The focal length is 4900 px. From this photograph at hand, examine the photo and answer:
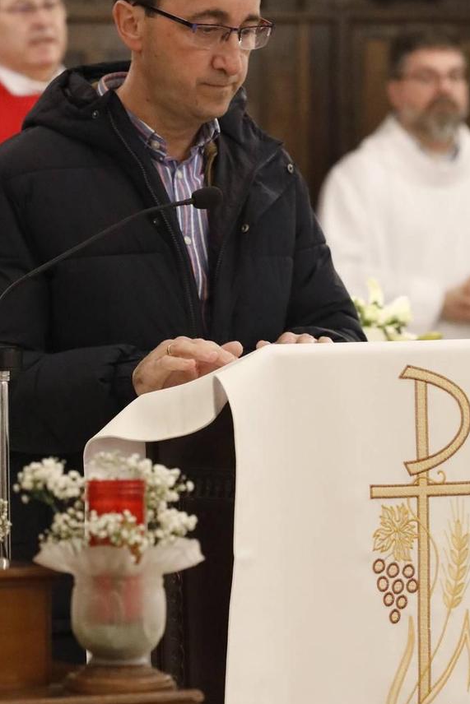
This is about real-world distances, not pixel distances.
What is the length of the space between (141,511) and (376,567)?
62.3 inches

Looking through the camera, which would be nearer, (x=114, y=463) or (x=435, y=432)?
(x=114, y=463)

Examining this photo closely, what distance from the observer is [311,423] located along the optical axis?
712 centimetres

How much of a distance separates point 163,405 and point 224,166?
1.20m

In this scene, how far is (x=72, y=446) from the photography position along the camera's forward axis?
25.2ft

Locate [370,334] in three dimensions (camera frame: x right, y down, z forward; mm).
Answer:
(298, -39, 10771)

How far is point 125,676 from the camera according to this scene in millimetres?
5638

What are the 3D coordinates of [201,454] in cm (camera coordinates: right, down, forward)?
(-5, 15, 732)

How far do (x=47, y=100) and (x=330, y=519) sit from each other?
129cm

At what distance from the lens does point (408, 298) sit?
16.3 meters

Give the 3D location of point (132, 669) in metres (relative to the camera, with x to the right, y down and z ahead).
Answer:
(-0.12, 0.37, 5.67)

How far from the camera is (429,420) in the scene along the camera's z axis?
7243mm

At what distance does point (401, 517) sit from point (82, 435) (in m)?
0.60

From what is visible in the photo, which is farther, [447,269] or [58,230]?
[447,269]

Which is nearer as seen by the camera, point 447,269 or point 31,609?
point 31,609

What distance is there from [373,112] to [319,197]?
531mm

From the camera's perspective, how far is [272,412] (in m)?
7.03

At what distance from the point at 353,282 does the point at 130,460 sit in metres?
10.7

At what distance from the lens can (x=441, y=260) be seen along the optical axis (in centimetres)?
1668

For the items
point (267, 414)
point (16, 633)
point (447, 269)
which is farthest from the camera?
point (447, 269)

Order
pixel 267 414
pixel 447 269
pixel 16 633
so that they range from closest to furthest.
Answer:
pixel 16 633 < pixel 267 414 < pixel 447 269

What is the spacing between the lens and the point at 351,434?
23.5 feet

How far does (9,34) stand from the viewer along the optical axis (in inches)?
597
